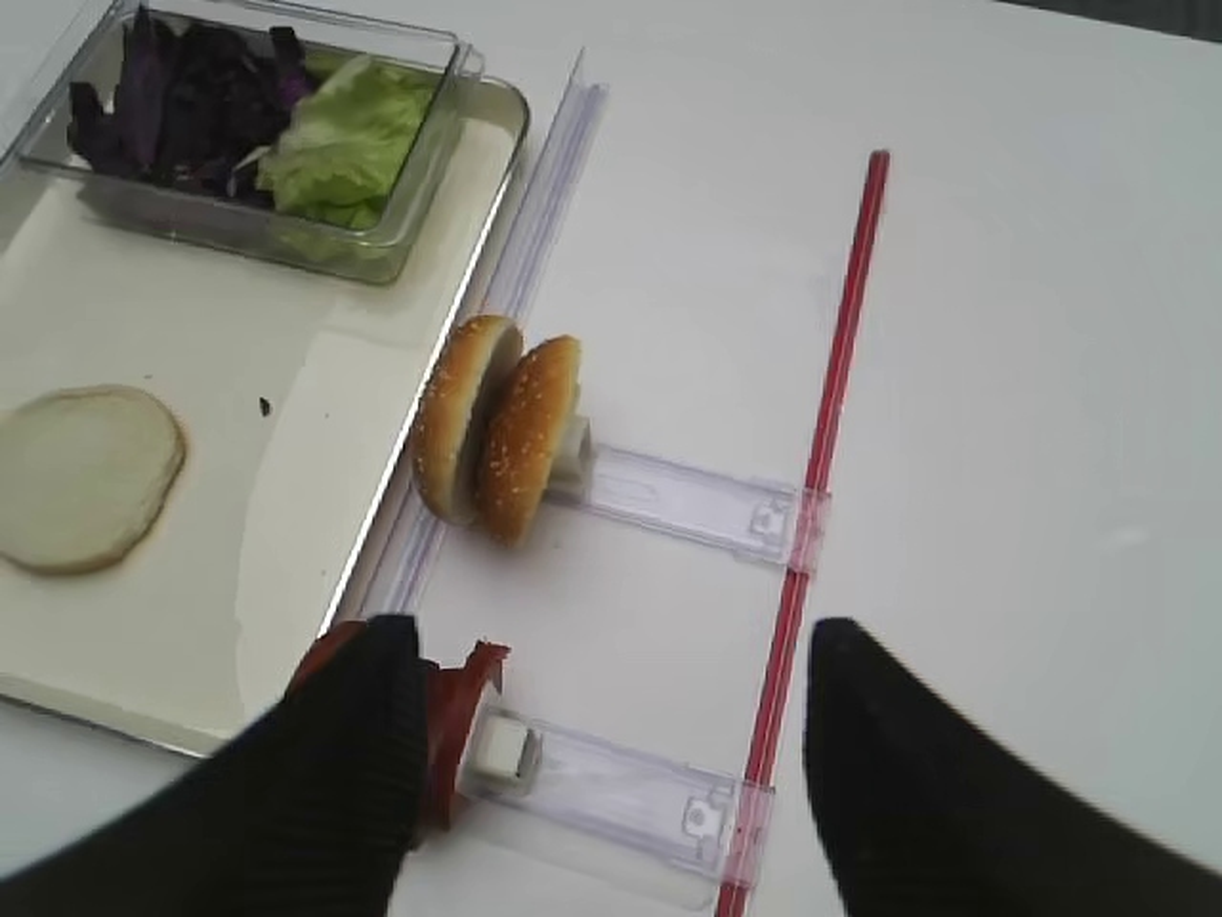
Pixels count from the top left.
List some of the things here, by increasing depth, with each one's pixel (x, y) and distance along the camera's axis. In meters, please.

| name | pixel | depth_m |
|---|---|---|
| clear plastic rail | [713, 826] | 0.370 |
| bottom bun slice | [86, 474] | 0.418 |
| white tray | [293, 392] | 0.449 |
| clear plastic container | [377, 253] | 0.450 |
| green lettuce | [344, 148] | 0.475 |
| purple lettuce | [189, 111] | 0.485 |

